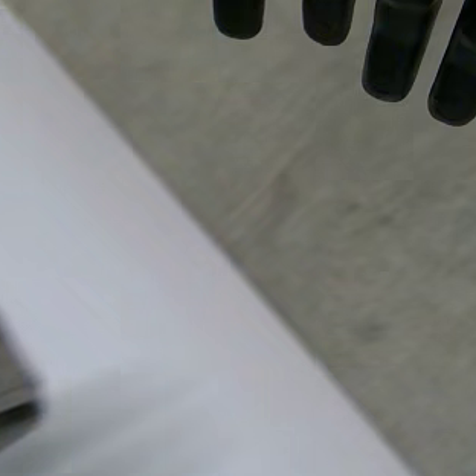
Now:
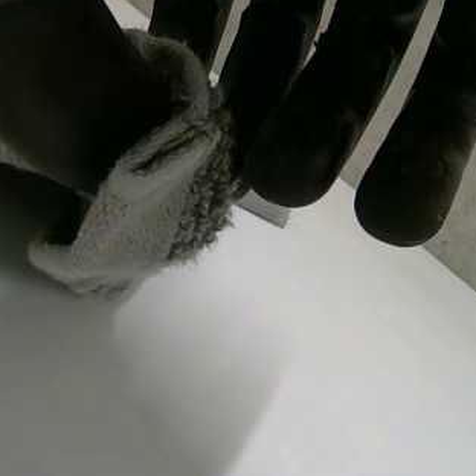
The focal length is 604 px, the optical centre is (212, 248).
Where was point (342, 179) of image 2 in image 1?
[364, 416]
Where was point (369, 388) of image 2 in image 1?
out of view
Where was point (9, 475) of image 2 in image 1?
out of view
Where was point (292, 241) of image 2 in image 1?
out of view
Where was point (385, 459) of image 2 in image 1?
out of view
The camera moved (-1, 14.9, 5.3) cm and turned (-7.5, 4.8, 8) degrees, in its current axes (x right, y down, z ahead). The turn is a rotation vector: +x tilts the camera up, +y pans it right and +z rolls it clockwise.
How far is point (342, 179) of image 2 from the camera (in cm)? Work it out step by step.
In image 1: (364, 416)
Lens distortion: small
Without the rotation = (364, 416) rotated by (7.5, -4.8, -8) degrees = (324, 313)
Disparity in y = 313 − 179 = 134 px
Pixels from centre = 313 − 248 = 65 px
Depth = (focal length × move down − pixels from centre × move ahead) ÷ disparity = (604 × 14.9 − 65 × 5.3) ÷ 134 = (8999.6 − 344.5) ÷ 134 = 8655.1 ÷ 134 = 64.6 cm
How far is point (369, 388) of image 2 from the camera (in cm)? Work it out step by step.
In image 1: out of view, so can't triangulate
Depth by eye ≈ 29.3 cm
